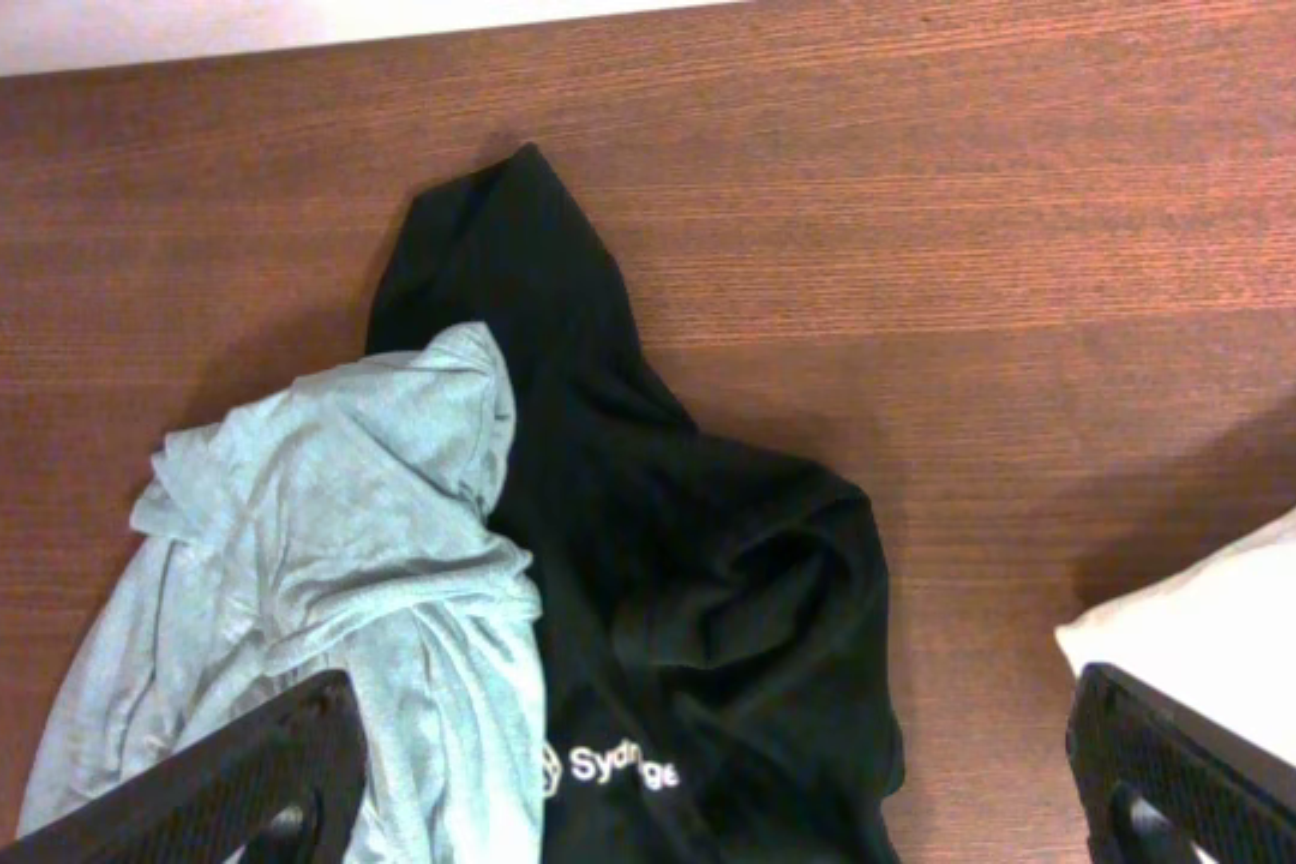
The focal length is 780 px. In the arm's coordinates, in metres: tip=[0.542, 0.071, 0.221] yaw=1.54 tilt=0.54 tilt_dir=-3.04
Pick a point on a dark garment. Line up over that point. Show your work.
Dark garment: at (702, 538)
Where the gripper would land: (762, 569)
Gap right in the image ≈ -0.023 m
Gap up in the image ≈ 0.010 m
Image right, in the arm's axes = (cos(yaw), sin(yaw)) = (cos(1.54), sin(1.54)) = (0.031, 1.000)
Image up, in the arm's axes = (-sin(yaw), cos(yaw)) = (-1.000, 0.031)
Move = gap right × image right + gap up × image up = -0.023 × (0.031, 1.000) + 0.010 × (-1.000, 0.031) = (-0.011, -0.023) m
Target = tip + move = (0.542, 0.071) + (-0.011, -0.023) = (0.531, 0.048) m
Length of the move = √((-0.011)² + (-0.023)²) = 0.025 m
Already lined up (within 0.02 m)? 0.025 ≥ 0.02, so no
